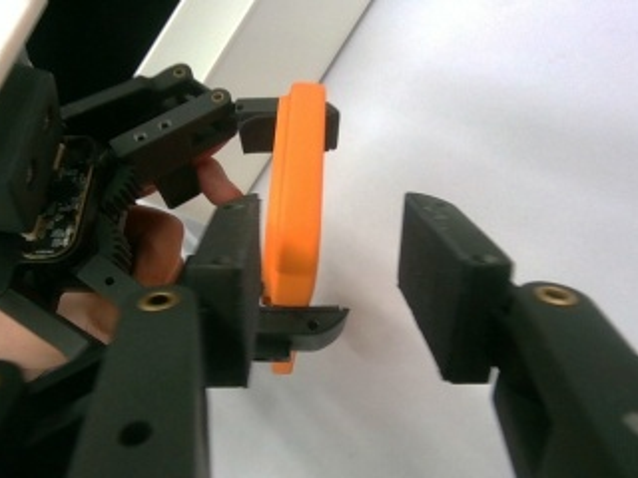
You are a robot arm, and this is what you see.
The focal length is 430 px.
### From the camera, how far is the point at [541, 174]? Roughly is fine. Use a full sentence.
The point at [541, 174] is at a depth of 241 mm.

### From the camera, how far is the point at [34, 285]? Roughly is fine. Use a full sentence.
The point at [34, 285] is at a depth of 140 mm.

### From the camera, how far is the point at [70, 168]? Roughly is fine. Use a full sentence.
The point at [70, 168] is at a depth of 149 mm.

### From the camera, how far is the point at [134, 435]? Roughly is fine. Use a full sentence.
The point at [134, 435] is at a depth of 50 mm.

